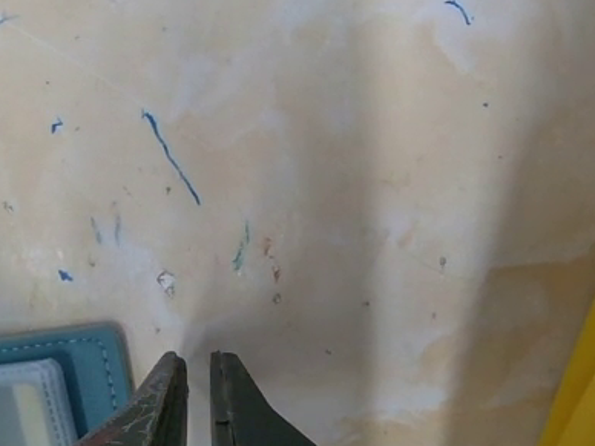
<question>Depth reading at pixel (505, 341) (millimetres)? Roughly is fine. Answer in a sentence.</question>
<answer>The z-distance from the camera to pixel (505, 341) is 140 mm.</answer>
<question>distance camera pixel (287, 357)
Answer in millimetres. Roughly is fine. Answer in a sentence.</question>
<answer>The distance from the camera to pixel (287, 357) is 147 mm.</answer>
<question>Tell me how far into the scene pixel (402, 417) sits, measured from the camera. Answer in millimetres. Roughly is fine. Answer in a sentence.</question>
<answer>The camera sees pixel (402, 417) at a depth of 144 mm.</answer>
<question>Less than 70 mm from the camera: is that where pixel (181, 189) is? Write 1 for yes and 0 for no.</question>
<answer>0</answer>
